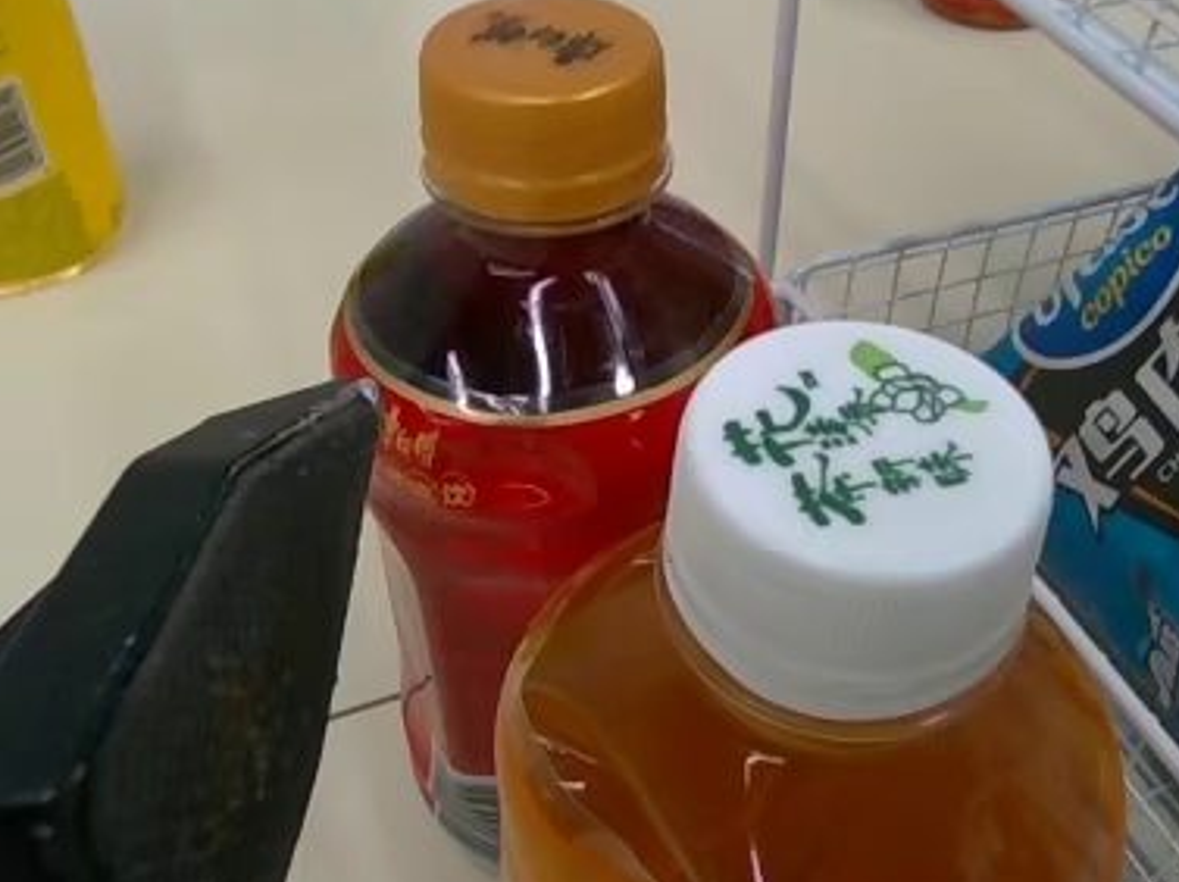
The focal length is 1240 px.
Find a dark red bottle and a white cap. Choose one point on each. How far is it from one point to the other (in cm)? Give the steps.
Dark red bottle: pixel (536, 329), depth ≈ 15.5 cm
White cap: pixel (858, 505), depth ≈ 9.1 cm
Gap across the image ≈ 3.5 cm
Depth gap = 15.5 - 9.1 = 6.4 cm
Straight-line distance = √(gap across the image² + depth gap²) = √(3.5² + 6.4²) = 7.3 cm
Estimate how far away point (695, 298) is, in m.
0.164
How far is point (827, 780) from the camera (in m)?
0.100
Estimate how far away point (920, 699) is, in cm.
9.5
